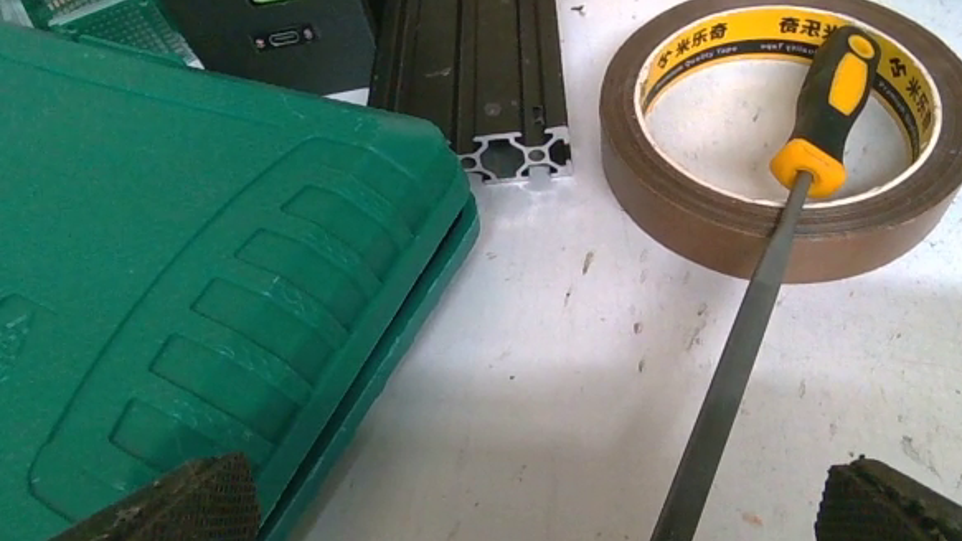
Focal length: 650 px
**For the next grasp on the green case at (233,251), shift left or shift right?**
left

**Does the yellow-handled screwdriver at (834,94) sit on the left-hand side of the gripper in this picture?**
no

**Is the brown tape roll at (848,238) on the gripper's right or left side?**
right

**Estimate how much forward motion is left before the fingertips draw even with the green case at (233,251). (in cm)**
4.6 cm

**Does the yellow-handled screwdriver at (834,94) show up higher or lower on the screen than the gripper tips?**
higher

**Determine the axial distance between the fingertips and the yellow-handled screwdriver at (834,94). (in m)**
0.098 m

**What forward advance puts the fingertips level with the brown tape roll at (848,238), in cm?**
6.6 cm

